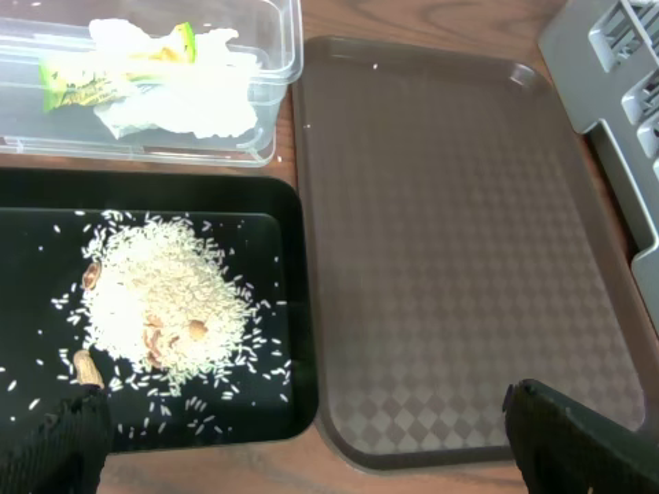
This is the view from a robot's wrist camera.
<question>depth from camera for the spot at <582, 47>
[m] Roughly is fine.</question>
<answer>about 0.50 m</answer>
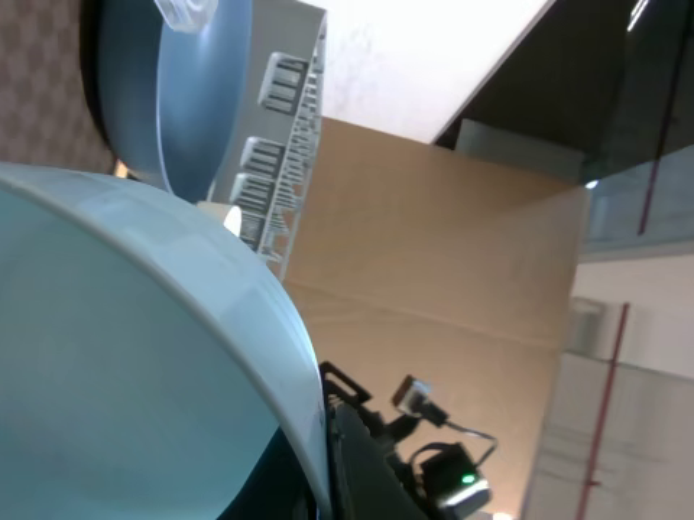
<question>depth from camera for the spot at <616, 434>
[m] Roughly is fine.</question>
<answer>about 3.10 m</answer>
